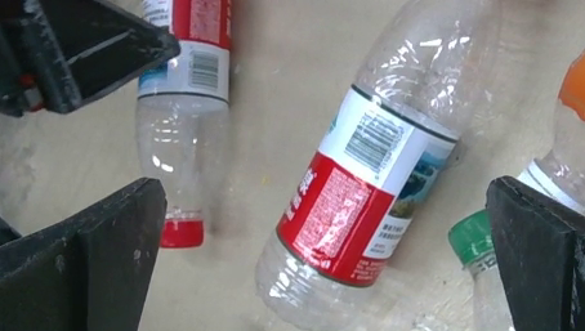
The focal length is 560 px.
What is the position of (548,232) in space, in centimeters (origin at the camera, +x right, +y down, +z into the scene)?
(5.0, 1.3, 10.7)

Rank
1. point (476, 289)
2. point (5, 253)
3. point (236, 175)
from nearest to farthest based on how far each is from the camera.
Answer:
1. point (5, 253)
2. point (476, 289)
3. point (236, 175)

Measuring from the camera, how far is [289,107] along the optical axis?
1.254ft

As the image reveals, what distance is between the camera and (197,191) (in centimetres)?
39.2

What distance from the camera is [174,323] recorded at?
435 mm

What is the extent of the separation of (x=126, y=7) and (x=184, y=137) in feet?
0.646

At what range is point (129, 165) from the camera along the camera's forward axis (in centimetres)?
48.5

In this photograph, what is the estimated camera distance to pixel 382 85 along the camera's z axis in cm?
26.7

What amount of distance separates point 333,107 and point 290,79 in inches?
1.67

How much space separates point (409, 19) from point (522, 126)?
0.271ft

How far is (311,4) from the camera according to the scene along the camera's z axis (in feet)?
1.237

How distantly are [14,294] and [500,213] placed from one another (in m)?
0.107

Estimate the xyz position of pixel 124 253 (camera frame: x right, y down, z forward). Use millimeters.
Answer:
(-37, 19, 126)

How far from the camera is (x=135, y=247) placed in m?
0.133

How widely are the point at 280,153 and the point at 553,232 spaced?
0.286m

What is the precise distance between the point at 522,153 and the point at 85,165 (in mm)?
393

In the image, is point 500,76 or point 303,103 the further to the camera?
point 303,103

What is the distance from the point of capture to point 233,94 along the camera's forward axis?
1.364 feet

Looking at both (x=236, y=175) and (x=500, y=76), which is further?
(x=236, y=175)

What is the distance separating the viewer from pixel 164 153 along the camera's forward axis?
1.243 feet

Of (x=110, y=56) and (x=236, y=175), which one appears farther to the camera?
(x=236, y=175)

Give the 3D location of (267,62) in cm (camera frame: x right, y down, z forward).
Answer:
(-1.8, -7.4, 39.7)

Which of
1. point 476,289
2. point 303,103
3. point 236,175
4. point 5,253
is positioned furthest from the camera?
point 236,175
